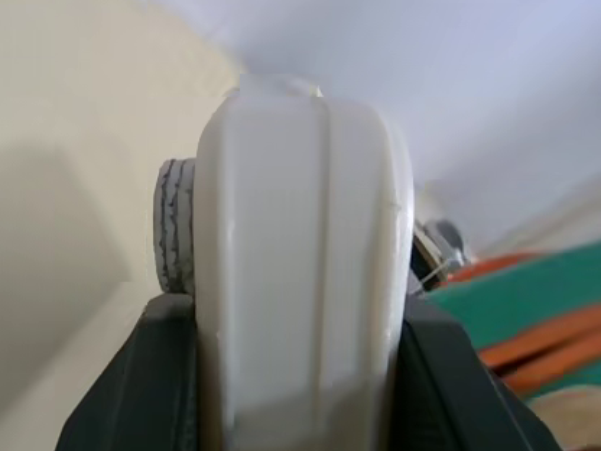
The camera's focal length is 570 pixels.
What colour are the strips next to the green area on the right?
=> Orange
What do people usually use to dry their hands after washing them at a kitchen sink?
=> A towel
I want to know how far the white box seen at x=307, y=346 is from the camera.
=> Around 71 mm
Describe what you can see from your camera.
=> A white, rounded plastic object with a grey ribbed part on its left side fills the middle of the view, between two black gripper fingers. Behind it are a blurry cream surface on the left and a pale, bluish-white area at the top. On the right there is something green with orange strips, near a small metallic-looking item.
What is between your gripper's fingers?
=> A white, rounded plastic object
